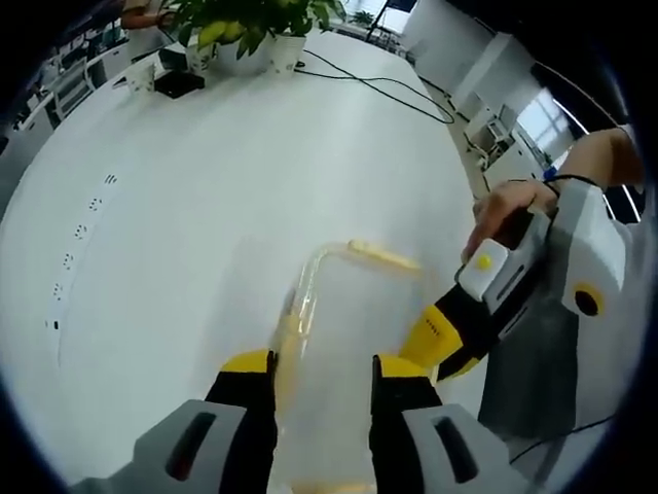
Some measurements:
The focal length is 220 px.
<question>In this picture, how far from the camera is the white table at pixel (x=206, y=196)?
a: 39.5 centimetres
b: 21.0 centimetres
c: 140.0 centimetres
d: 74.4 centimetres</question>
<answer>b</answer>
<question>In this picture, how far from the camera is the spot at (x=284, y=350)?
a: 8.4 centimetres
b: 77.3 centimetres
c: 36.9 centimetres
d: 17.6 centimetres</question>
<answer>d</answer>
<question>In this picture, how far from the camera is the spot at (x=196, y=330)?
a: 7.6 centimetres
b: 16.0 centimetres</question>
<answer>b</answer>
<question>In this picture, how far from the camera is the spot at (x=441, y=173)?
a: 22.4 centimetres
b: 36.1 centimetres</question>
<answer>b</answer>
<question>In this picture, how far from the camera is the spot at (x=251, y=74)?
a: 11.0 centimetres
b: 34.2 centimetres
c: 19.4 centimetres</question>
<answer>b</answer>
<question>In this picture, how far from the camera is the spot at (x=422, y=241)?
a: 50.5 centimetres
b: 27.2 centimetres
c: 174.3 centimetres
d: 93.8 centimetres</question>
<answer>b</answer>
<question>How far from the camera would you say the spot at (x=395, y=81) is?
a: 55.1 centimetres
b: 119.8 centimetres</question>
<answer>a</answer>
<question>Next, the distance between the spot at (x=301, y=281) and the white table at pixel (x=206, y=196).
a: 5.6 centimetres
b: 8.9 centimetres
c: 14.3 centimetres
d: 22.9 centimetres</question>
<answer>c</answer>
